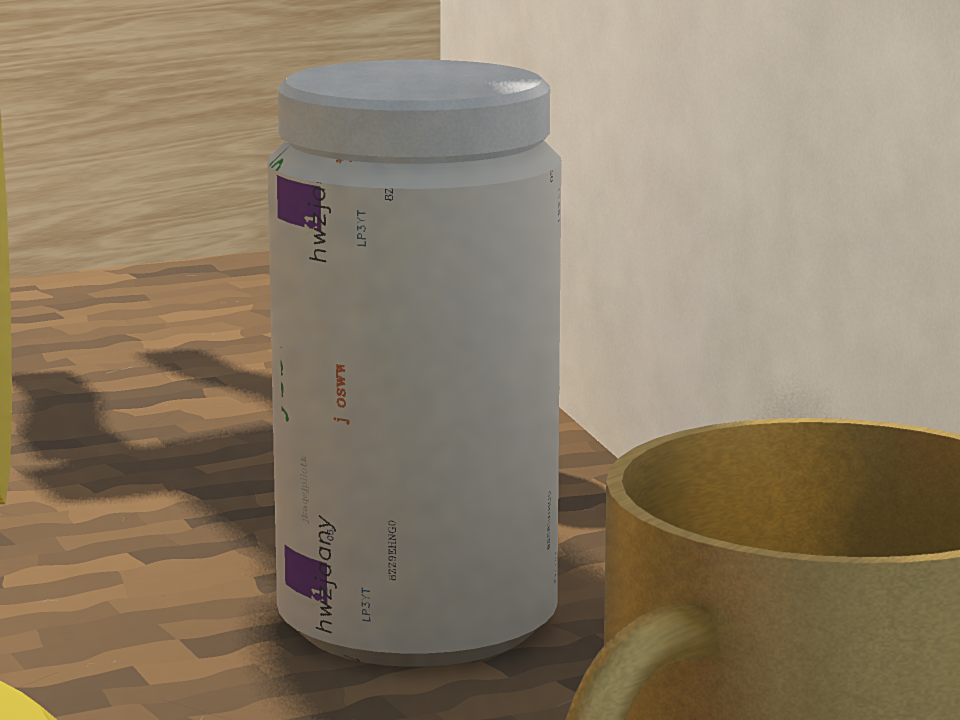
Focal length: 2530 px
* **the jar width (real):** 2.8 in.
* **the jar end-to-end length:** 6.0 in.
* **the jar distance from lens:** 23.8 in.
